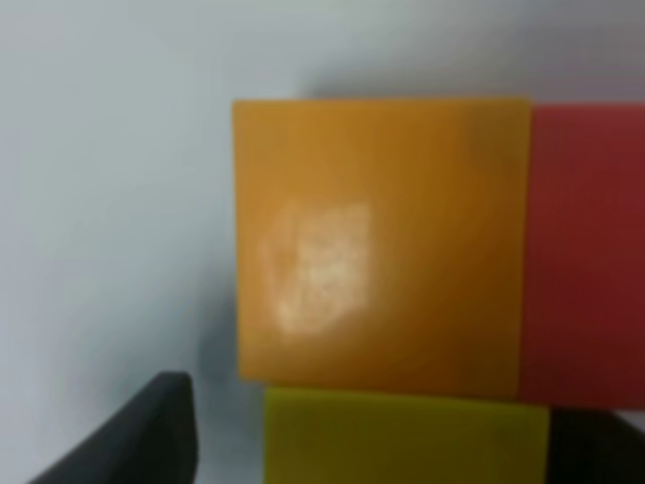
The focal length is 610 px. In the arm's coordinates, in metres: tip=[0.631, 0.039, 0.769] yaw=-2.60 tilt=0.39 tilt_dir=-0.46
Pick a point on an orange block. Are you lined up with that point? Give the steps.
Orange block: pixel (383, 243)
Going straight down, the gripper lands at: (337, 395)
Gap right in the image ≈ 0.011 m
Gap up in the image ≈ 0.032 m
Image right, in the arm's axes = (cos(yaw), sin(yaw)) = (cos(-2.60), sin(-2.60)) = (-0.857, -0.516)
Image up, in the arm's axes = (-sin(yaw), cos(yaw)) = (0.516, -0.857)
Move = gap right * image right + gap up * image up = 0.011 * (-0.857, -0.516) + 0.032 * (0.516, -0.857) = (0.007, -0.033) m
Target = tip + move = (0.631, 0.039) + (0.007, -0.033) = (0.638, 0.006) m
Length of the move = sqrt(0.007^2 + (-0.033)^2) = 0.034 m
Lined up (within 0.02 m)? 0.034 >= 0.02, so no
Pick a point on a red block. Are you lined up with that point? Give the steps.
Red block: pixel (585, 253)
Going straight down, the gripper lands at: (337, 395)
Gap right in the image ≈ 0.040 m
Gap up in the image ≈ 0.031 m
Image right, in the arm's axes = (cos(yaw), sin(yaw)) = (cos(-2.60), sin(-2.60)) = (-0.857, -0.516)
Image up, in the arm's axes = (-sin(yaw), cos(yaw)) = (0.516, -0.857)
Move = gap right * image right + gap up * image up = 0.040 * (-0.857, -0.516) + 0.031 * (0.516, -0.857) = (-0.018, -0.047) m
Target = tip + move = (0.631, 0.039) + (-0.018, -0.047) = (0.613, -0.008) m
Length of the move = sqrt((-0.018)^2 + (-0.047)^2) = 0.050 m
Lined up (within 0.02 m)? 0.050 >= 0.02, so no
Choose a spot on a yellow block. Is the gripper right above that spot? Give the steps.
Yellow block: pixel (404, 440)
Going straight down, the gripper lands at: (337, 395)
Gap right in the image ≈ 0.014 m
Gap up in the image ≈ 0.001 m
Image right, in the arm's axes = (cos(yaw), sin(yaw)) = (cos(-2.60), sin(-2.60)) = (-0.857, -0.516)
Image up, in the arm's axes = (-sin(yaw), cos(yaw)) = (0.516, -0.857)
Move = gap right * image right + gap up * image up = 0.014 * (-0.857, -0.516) + 0.001 * (0.516, -0.857) = (-0.011, -0.008) m
Target = tip + move = (0.631, 0.039) + (-0.011, -0.008) = (0.620, 0.031) m
Length of the move = sqrt((-0.011)^2 + (-0.008)^2) = 0.014 m
Lined up (within 0.02 m)? 0.014 < 0.02, so yes
